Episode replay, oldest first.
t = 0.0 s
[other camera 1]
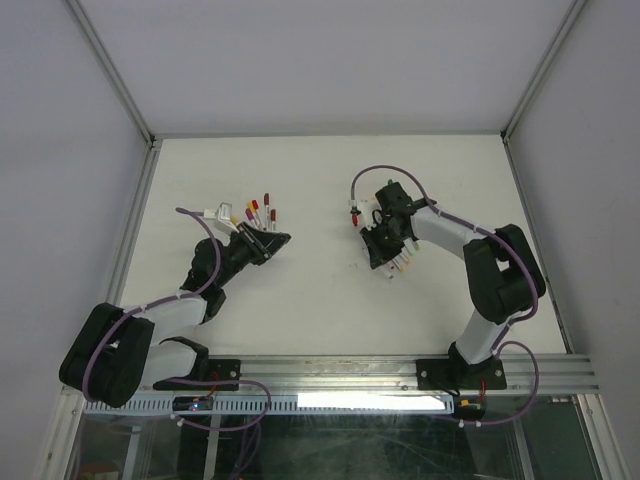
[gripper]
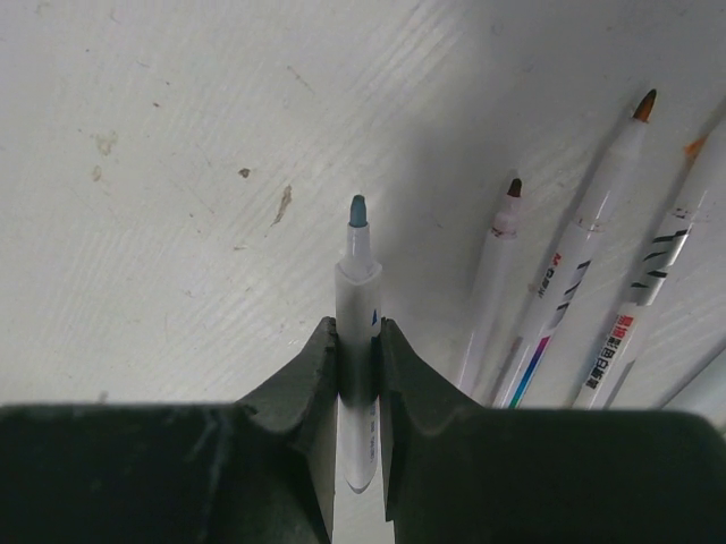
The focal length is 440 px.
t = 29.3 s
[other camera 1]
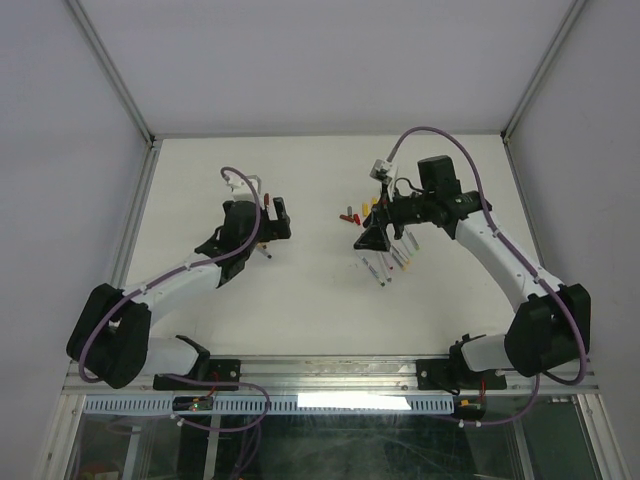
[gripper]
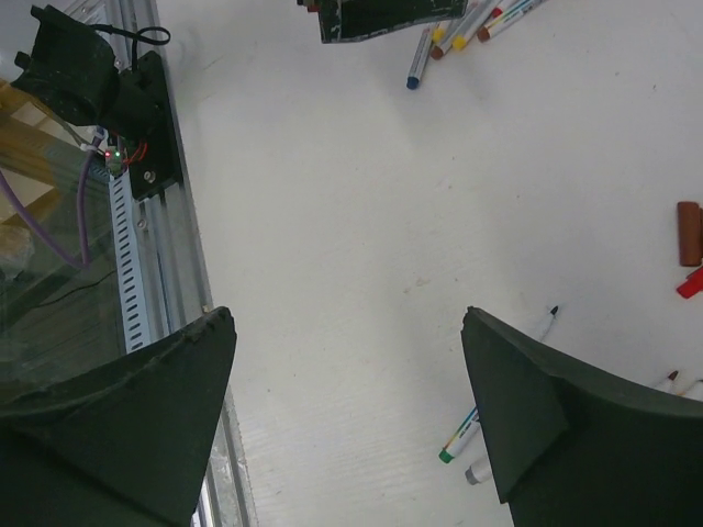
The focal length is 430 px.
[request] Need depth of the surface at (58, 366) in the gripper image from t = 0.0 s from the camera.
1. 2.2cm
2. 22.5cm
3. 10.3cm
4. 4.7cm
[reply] 2
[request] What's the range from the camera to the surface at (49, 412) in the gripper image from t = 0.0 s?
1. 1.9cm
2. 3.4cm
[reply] 2
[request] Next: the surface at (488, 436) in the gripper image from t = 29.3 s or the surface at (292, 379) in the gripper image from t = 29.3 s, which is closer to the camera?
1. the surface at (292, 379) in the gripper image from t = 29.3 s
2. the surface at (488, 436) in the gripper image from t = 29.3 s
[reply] 2
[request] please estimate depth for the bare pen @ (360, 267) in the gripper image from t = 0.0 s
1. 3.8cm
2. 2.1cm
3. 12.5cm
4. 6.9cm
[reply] 3
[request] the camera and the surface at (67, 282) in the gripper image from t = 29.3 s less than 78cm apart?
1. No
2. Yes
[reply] 2
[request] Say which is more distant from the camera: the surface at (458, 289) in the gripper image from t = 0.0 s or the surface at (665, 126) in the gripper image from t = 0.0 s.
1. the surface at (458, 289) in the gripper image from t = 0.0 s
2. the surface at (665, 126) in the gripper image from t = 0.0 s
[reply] 1
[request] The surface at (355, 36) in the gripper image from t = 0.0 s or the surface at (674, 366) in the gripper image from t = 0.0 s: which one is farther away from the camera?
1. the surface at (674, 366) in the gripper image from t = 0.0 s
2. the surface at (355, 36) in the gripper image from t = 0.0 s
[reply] 1
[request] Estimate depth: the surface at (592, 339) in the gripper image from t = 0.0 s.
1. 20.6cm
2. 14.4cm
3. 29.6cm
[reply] 2
